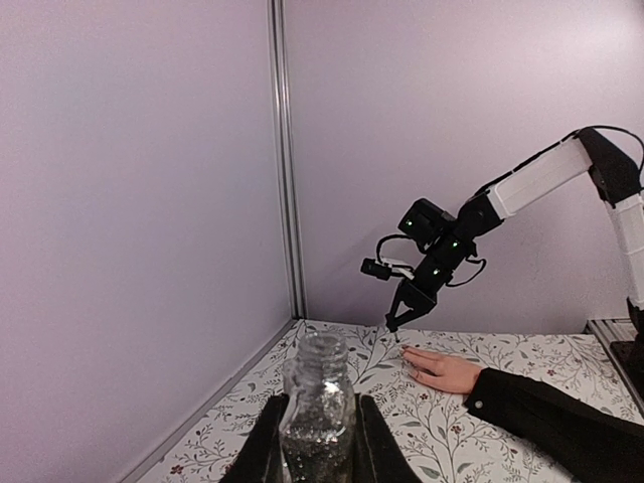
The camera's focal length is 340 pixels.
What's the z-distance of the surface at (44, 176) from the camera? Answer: about 28.3 cm
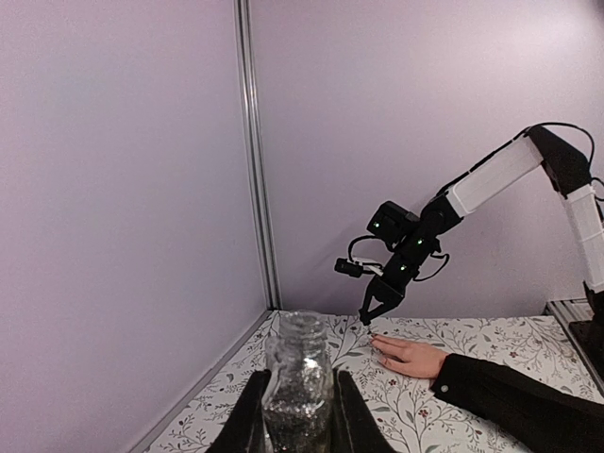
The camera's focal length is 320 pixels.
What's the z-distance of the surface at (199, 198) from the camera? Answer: about 59.4 cm
